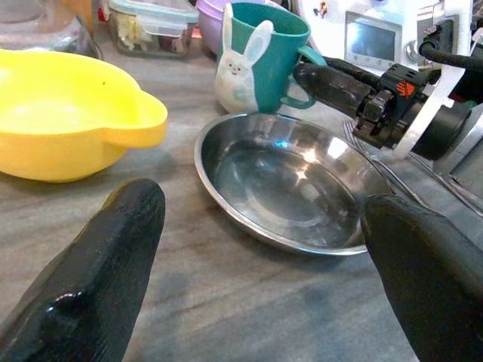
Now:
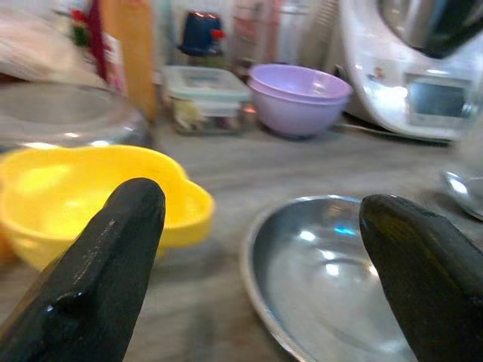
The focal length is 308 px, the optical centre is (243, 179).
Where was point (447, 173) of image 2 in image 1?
hidden
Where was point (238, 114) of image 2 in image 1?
[184, 36]
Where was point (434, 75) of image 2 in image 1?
[371, 16]
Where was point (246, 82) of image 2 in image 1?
[193, 2]
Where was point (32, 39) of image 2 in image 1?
out of view
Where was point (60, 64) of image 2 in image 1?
out of view
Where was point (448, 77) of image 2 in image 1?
[383, 19]
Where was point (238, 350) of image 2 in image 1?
[190, 234]
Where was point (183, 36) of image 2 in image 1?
out of view
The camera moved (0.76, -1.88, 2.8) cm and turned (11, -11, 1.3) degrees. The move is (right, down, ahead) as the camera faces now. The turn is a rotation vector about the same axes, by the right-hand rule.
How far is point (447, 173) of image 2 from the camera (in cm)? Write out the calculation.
In image 1: hidden, so can't triangulate
Depth by eye: about 33.6 cm
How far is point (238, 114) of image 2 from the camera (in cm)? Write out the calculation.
In image 1: (184, 36)
Lens distortion: small
Corrected for the turn = (184, 36) rotated by (-11, 11, -1.3) degrees = (244, 105)
Parallax in y = 105 - 114 = -9 px, too small to triangulate
Depth by eye: about 42.0 cm
